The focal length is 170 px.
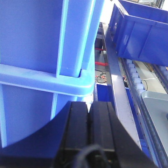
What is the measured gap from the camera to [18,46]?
204 millimetres

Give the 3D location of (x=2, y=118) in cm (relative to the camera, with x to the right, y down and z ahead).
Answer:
(-11.7, 5.0, 25.5)

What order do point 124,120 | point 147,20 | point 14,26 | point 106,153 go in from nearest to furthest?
point 106,153 < point 14,26 < point 124,120 < point 147,20

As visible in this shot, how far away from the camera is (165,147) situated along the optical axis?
0.344 m

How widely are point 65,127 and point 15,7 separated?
15.2 centimetres

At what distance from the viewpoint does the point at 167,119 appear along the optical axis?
42.5 cm

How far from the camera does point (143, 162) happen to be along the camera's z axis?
63 mm

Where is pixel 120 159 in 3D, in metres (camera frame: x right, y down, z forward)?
(0.013, 0.027, 0.064)

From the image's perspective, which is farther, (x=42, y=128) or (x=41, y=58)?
(x=41, y=58)

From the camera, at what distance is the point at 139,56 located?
2.287ft

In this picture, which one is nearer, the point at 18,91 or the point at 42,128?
the point at 42,128

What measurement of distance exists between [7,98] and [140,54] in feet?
1.902

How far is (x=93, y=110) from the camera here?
0.326 ft

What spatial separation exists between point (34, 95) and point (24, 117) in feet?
0.151

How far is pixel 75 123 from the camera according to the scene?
0.091 meters

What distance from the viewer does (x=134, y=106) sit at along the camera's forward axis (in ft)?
1.542

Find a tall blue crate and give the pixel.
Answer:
(36, 53)

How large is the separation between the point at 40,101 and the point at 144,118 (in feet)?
0.947
